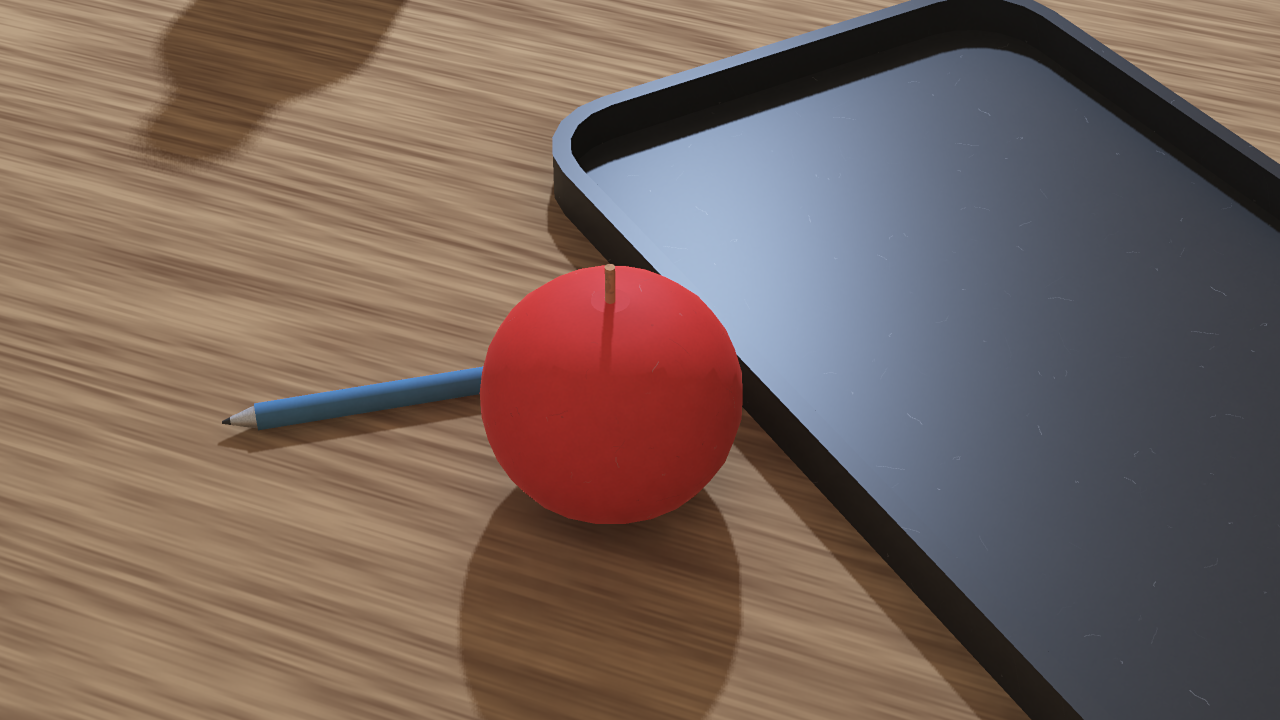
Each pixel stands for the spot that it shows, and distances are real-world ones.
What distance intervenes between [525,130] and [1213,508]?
0.839 feet

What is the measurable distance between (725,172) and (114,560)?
0.748 feet

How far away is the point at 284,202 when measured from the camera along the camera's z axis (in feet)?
1.89

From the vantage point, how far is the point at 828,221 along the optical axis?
56.4 centimetres

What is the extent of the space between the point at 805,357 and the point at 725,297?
0.03 meters

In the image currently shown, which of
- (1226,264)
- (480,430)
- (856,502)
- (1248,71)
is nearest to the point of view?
(856,502)

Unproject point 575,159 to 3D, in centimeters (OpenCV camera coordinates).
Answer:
(-2.0, -6.4, 58.5)

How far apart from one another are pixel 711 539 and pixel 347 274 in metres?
0.15

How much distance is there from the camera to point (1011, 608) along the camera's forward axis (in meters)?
0.45

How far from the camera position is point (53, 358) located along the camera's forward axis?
52.0cm

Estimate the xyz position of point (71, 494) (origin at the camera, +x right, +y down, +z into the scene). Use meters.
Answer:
(-0.148, 0.035, 0.479)

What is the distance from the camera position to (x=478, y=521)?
0.47 meters

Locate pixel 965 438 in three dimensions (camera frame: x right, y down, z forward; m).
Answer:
(0.087, 0.021, 0.490)

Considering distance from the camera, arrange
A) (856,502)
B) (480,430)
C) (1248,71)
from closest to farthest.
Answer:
(856,502)
(480,430)
(1248,71)

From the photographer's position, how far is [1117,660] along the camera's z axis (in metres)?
0.43

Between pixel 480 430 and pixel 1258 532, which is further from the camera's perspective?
pixel 480 430

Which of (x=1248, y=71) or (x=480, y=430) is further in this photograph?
(x=1248, y=71)

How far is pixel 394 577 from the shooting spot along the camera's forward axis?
1.498ft

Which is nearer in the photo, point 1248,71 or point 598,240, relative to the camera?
point 598,240

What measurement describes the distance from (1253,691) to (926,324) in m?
0.15

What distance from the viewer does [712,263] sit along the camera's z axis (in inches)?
21.56

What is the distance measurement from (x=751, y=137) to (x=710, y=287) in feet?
0.26

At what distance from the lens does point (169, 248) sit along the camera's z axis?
55.8 centimetres
